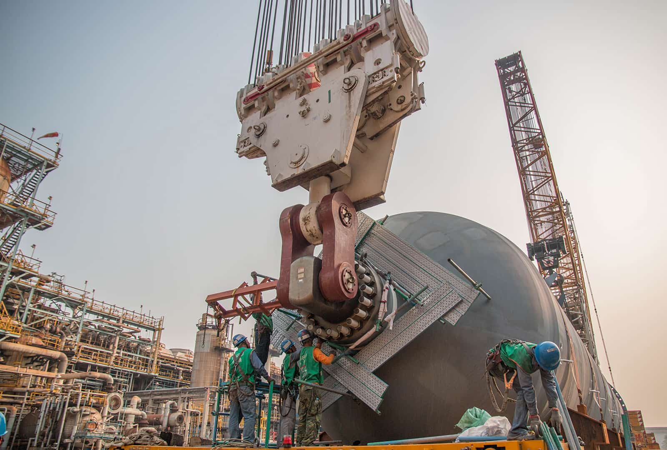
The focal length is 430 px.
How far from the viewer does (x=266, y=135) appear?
6.65 metres

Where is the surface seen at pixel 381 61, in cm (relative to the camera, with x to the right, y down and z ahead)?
(66, -223, 583)

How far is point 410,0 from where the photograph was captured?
6863 mm

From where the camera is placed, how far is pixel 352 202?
21.3ft

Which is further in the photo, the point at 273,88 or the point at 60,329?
the point at 60,329

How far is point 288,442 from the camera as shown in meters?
4.04

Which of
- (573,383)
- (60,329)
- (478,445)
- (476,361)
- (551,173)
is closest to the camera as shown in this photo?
(478,445)

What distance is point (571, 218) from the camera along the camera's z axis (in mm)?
23281

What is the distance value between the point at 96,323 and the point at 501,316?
30.8m

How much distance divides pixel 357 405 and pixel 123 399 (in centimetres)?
2329

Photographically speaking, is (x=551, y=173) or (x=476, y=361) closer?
(x=476, y=361)

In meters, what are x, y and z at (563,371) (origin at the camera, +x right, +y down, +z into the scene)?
(3.19, 2.03, 5.94)

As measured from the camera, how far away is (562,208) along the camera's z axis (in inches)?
865

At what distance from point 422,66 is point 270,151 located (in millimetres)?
2653

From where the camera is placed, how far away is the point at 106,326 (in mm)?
30266

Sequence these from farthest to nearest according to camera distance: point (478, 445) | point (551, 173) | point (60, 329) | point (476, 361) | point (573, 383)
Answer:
point (60, 329)
point (551, 173)
point (573, 383)
point (476, 361)
point (478, 445)

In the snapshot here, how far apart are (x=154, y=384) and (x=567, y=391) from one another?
107 feet

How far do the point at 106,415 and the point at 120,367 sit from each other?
12.4 m

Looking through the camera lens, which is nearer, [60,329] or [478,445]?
[478,445]

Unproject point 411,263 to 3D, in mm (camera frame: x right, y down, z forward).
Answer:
(1064, 531, 5832)

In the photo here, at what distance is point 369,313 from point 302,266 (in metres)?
1.04

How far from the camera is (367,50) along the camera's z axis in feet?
20.0

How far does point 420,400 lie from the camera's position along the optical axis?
5219mm
